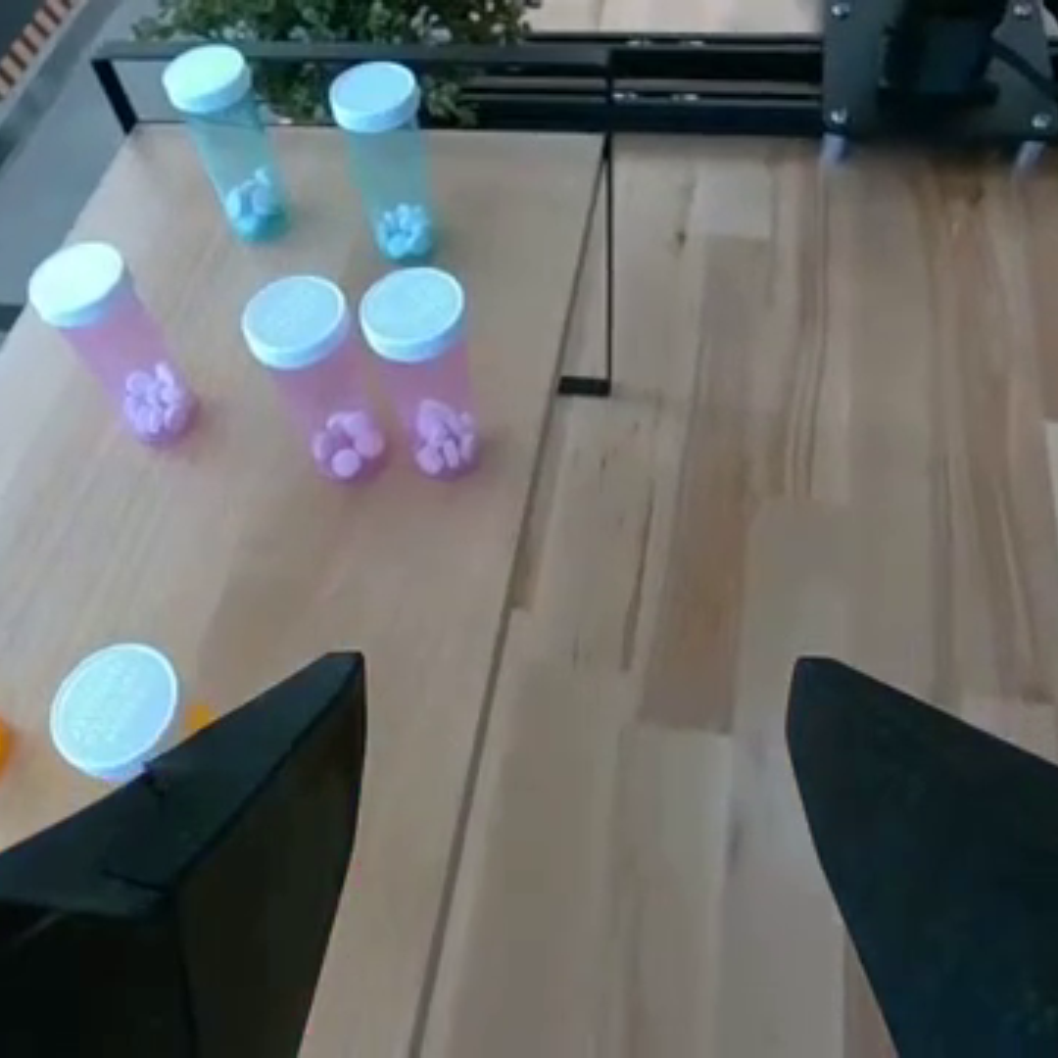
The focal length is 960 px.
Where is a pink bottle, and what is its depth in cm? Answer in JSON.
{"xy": [80, 292], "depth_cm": 25.6}
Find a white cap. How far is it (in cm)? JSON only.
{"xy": [374, 98], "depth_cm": 28.3}
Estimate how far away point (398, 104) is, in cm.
28.2
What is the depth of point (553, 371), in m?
0.299
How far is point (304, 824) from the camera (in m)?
0.082
